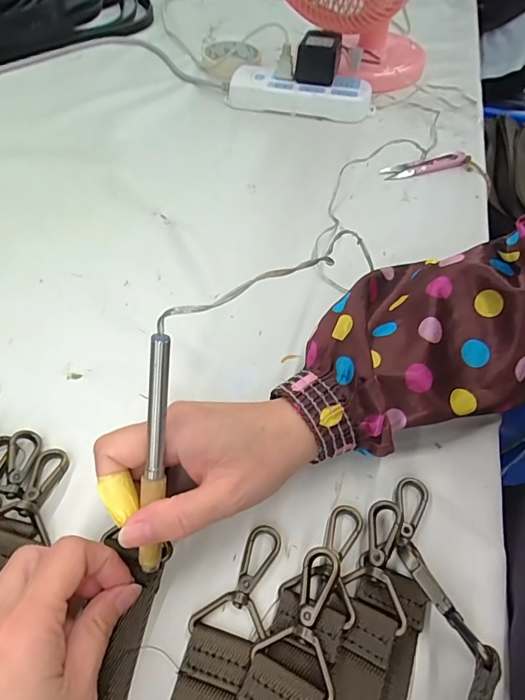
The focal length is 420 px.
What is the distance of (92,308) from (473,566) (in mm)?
327

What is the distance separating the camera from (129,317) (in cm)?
34.9

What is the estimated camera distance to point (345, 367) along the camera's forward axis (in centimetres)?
24.9

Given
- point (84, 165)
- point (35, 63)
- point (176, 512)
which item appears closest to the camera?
point (176, 512)

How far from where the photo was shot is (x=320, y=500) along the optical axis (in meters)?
0.266

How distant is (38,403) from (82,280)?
12.5 centimetres

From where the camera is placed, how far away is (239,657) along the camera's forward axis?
212 mm

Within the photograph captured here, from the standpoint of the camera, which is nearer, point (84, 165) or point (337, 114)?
point (84, 165)

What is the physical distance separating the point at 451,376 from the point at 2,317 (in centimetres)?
34.5

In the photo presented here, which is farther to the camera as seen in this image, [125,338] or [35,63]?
[35,63]

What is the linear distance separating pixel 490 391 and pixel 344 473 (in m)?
0.104

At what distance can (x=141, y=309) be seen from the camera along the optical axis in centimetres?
35.4

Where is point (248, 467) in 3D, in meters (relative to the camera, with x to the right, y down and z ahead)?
(-0.007, 0.060, 0.217)

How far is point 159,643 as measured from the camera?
0.717 ft

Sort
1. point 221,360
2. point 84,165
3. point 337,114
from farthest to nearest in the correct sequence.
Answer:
point 337,114
point 84,165
point 221,360

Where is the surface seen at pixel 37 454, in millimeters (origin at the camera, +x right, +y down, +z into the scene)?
(-146, 68, 275)

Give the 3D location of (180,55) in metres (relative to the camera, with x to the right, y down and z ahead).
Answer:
(-0.130, -0.468, 0.673)

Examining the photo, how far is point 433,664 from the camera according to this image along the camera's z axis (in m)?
0.215

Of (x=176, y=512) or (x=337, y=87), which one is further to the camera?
(x=337, y=87)

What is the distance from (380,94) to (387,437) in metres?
0.531

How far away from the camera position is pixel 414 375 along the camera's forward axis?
0.838ft

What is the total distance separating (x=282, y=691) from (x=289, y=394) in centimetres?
14.3

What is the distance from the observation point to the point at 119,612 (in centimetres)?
21.3
